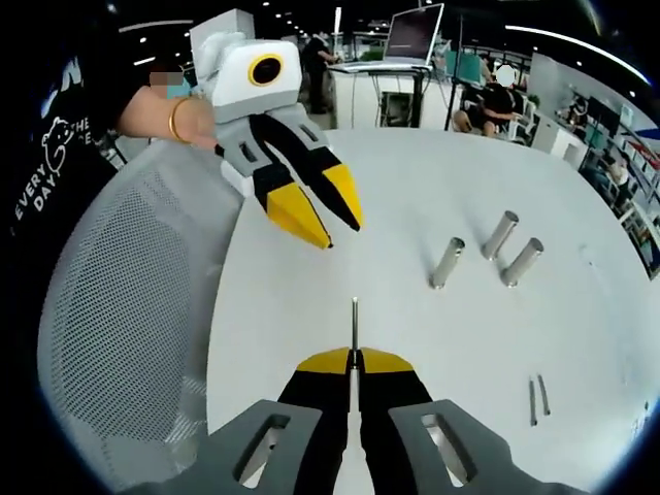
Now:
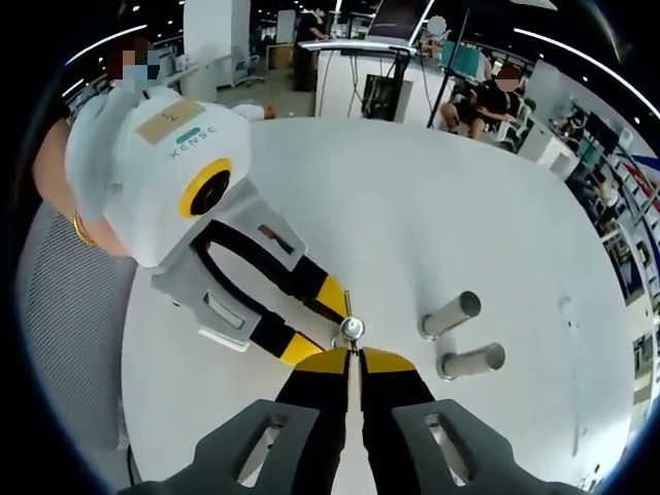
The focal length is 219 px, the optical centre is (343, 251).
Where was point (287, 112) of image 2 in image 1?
hidden
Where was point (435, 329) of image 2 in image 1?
[494, 246]
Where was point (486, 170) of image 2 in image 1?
[502, 159]
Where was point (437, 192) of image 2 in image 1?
[470, 174]
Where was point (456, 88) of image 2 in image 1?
[464, 94]
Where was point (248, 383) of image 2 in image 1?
[371, 299]
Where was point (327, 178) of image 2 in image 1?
[391, 167]
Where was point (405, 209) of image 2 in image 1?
[452, 185]
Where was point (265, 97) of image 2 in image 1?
hidden
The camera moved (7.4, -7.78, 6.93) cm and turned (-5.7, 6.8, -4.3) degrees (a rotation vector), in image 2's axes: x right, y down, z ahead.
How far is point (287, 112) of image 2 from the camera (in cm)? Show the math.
Match in image 1: hidden, so can't triangulate
Estimated depth ≈ 195.8 cm
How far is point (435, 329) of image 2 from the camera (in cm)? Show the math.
Match in image 1: (494, 246)
Lens distortion: too large to triangulate
Estimated depth ≈ 15.7 cm
